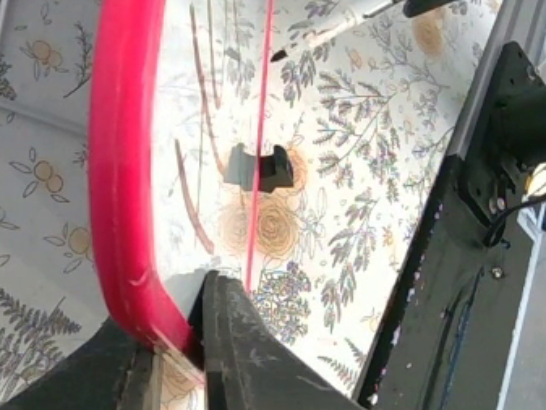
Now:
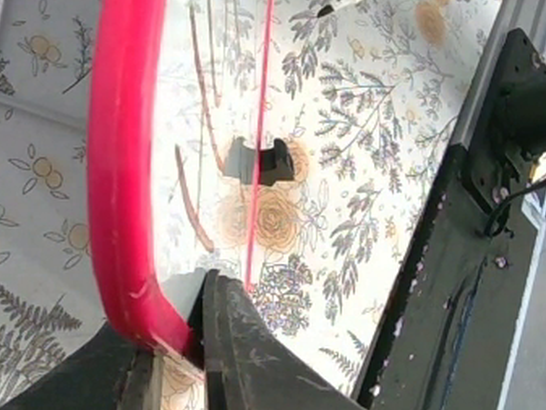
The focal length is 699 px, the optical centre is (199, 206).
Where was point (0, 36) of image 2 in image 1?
[2, 40]
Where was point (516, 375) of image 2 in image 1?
[513, 385]
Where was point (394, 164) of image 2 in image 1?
[391, 174]
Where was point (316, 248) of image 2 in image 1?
[315, 256]
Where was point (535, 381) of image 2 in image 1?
[532, 392]
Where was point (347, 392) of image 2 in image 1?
[346, 396]
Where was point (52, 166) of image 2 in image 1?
[53, 169]
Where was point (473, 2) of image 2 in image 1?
[469, 15]
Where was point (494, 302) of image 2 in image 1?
[491, 312]
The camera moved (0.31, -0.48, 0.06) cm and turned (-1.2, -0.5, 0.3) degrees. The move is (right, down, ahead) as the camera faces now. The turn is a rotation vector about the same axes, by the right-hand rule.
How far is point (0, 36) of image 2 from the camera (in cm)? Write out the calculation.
Match in image 1: (2, 40)
Lens distortion: small
With the camera's turn undone = (2, 40) rotated by (1.2, 0.5, -0.3) degrees = (7, 26)
Parallax in y = 26 − 36 = -10 px
Pixels from centre = 26 − 206 = -180 px
Depth = (focal length × move down − pixels from centre × move ahead) ÷ parallax = (699 × (-0.48) − (-180) × 0.06) ÷ (-10) = (-335.52 − (-10.8)) ÷ (-10) = -324.72 ÷ (-10) = 32.5 cm
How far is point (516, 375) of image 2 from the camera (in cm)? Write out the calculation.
Match in image 1: (513, 385)
Lens distortion: small
With the camera's turn undone = (513, 385) rotated by (1.2, 0.5, -0.3) degrees = (520, 369)
Parallax in y = 369 − 375 = -6 px, too small to triangulate
Depth ≈ 53.6 cm
